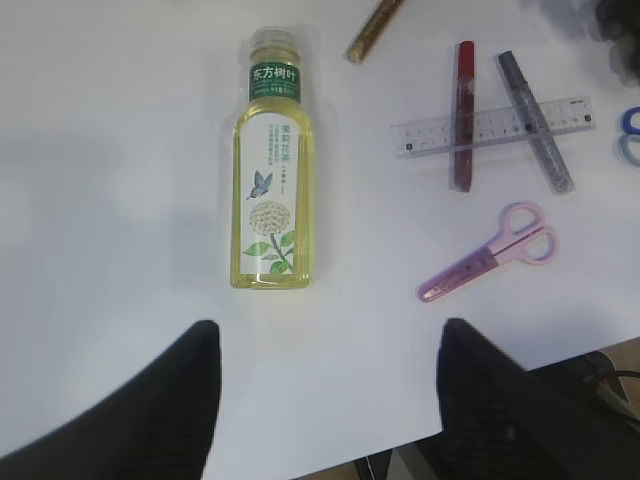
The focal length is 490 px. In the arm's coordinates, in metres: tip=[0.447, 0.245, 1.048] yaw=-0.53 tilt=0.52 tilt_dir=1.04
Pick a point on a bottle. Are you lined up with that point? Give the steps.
Bottle: pixel (272, 170)
Where the gripper would land: (324, 316)
Error right in the picture ≈ -0.038 m
Error up in the picture ≈ 0.105 m
Picture right, in the arm's axes = (cos(yaw), sin(yaw)) = (cos(-0.53), sin(-0.53)) = (0.863, -0.506)
Picture up, in the arm's axes = (-sin(yaw), cos(yaw)) = (0.506, 0.863)
Move = error right * picture right + error up * picture up = -0.038 * (0.863, -0.506) + 0.105 * (0.506, 0.863) = (0.020, 0.110) m
New position = tip + move = (0.447, 0.245) + (0.020, 0.110) = (0.467, 0.355) m
Length of the move = sqrt(0.020^2 + 0.110^2) = 0.112 m
Lined up (within 0.02 m)? 0.112 >= 0.02, so no
